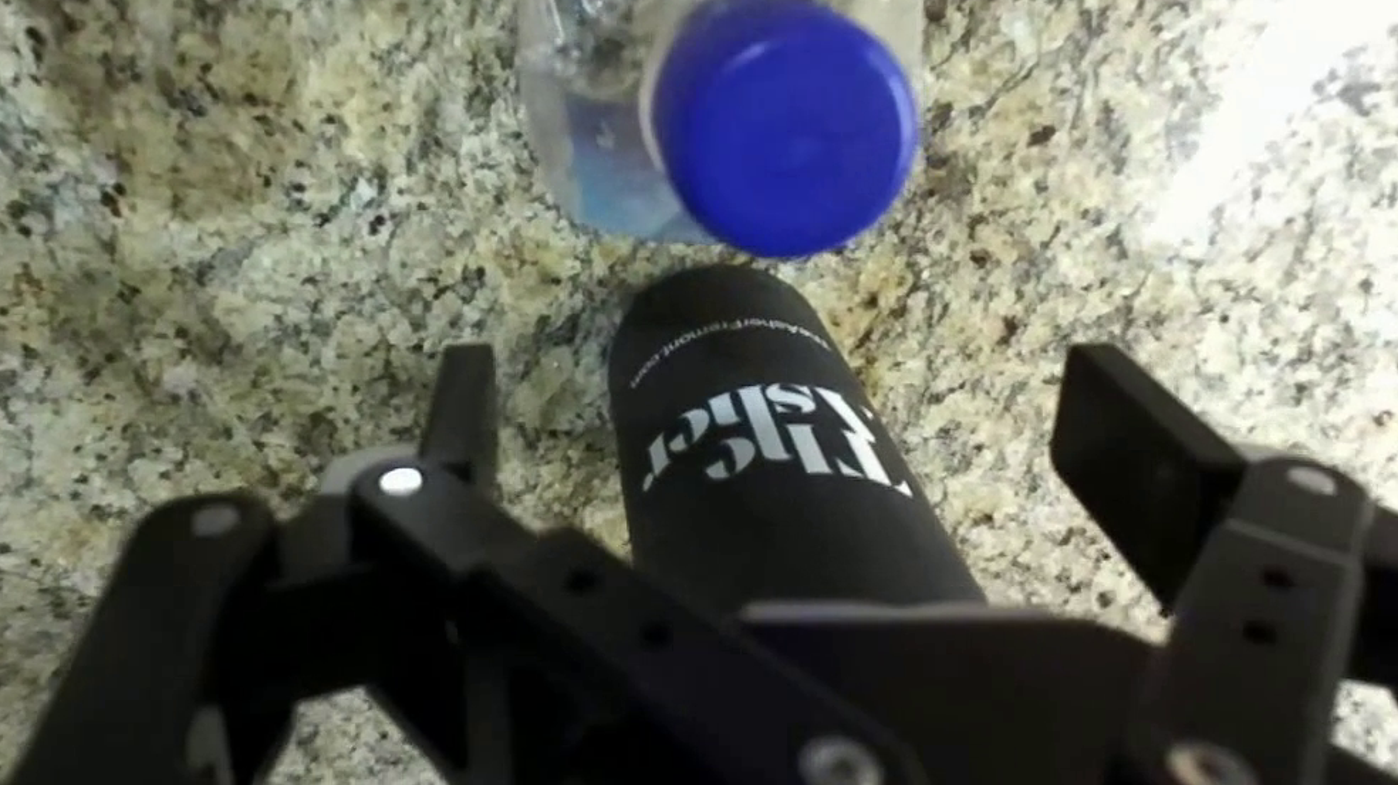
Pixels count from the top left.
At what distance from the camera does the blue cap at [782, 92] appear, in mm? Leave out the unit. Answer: 116
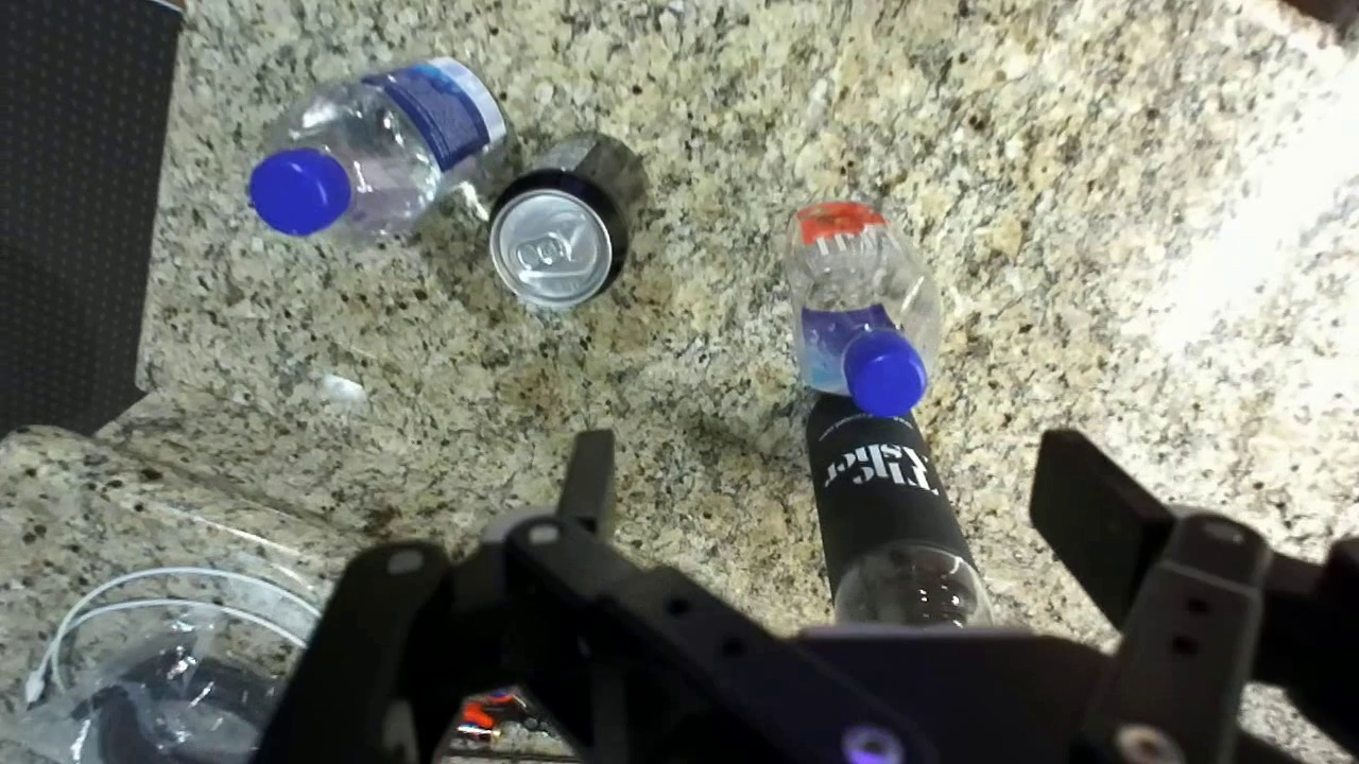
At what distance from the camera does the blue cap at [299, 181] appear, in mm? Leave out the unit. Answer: 277
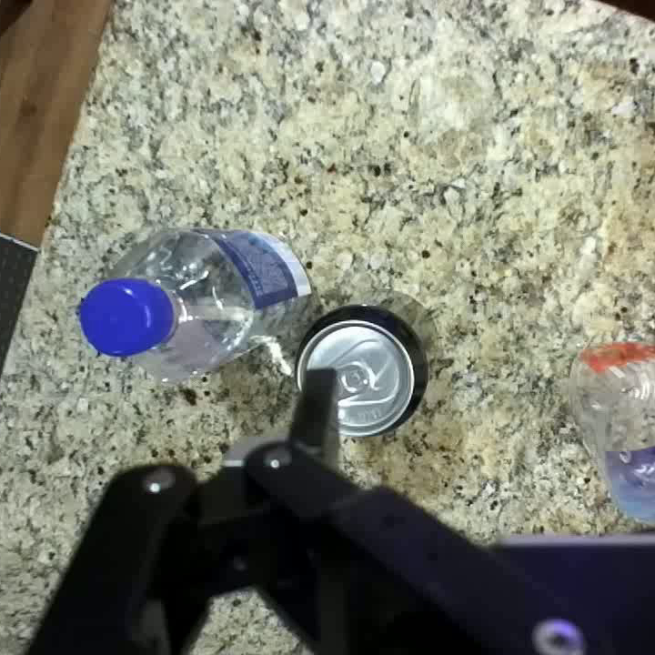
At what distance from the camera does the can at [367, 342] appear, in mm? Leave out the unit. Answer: 306
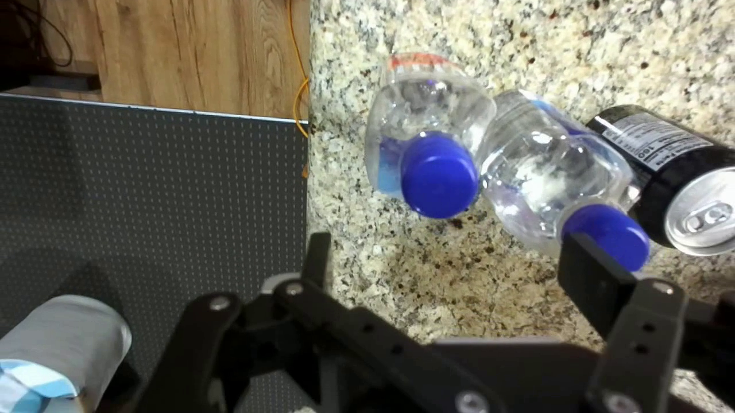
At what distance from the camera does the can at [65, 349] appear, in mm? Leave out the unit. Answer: 1341
